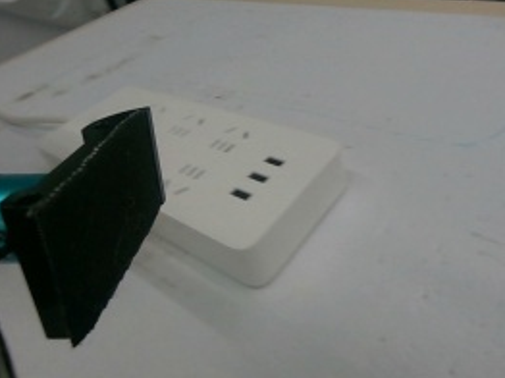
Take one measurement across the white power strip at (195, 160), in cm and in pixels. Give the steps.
Actual size ≈ 8.9 cm
Opposite edges: (154, 233), (222, 112)
Size in the image = √((222 - 154)² + (233 - 112)²) = 139 px
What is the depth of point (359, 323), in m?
0.182
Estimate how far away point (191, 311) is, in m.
0.201
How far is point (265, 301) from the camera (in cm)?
19.8
